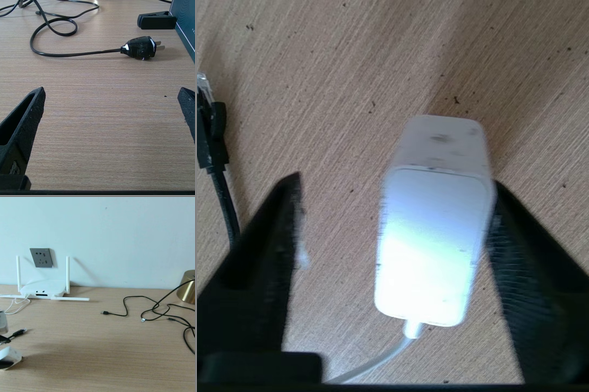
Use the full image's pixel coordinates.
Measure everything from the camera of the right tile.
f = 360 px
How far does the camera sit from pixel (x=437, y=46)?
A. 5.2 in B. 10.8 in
A

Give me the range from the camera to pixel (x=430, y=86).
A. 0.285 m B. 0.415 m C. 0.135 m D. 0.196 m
C

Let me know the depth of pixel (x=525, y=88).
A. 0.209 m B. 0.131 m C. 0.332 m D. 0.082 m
B

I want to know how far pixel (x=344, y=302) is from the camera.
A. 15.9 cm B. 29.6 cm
A

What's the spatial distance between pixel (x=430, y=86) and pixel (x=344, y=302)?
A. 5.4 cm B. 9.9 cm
B

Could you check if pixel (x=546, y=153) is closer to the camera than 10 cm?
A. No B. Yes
A

